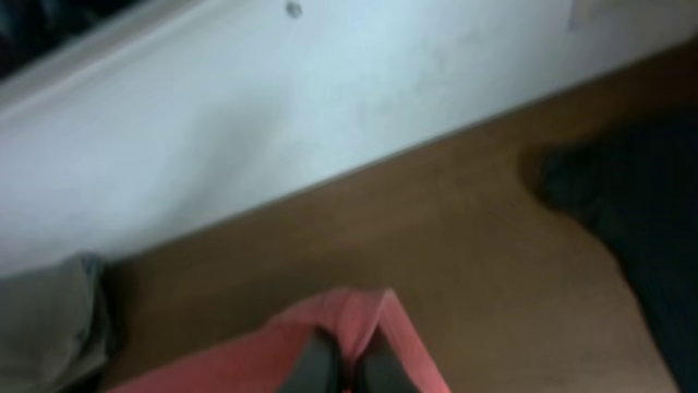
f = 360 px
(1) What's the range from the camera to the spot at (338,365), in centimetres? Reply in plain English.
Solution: The range from the camera to the spot at (338,365) is 6.9 cm.
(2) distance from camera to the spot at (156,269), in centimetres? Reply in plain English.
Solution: The spot at (156,269) is at a depth of 77.2 cm.
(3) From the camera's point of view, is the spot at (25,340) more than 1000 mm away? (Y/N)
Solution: N.
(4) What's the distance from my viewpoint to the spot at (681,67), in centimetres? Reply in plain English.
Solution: The spot at (681,67) is at a depth of 58.1 cm.
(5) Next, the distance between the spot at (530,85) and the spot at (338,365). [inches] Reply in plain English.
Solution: Measured in 3D, the distance from the spot at (530,85) to the spot at (338,365) is 26.4 in.
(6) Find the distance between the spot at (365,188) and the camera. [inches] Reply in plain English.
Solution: Seen from the camera, the spot at (365,188) lies at a depth of 26.9 in.
